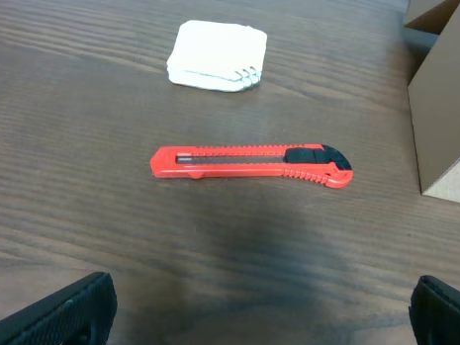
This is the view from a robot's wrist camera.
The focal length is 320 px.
- range to the red utility knife at pixel 315,163 from gripper tips (centimeters): 16
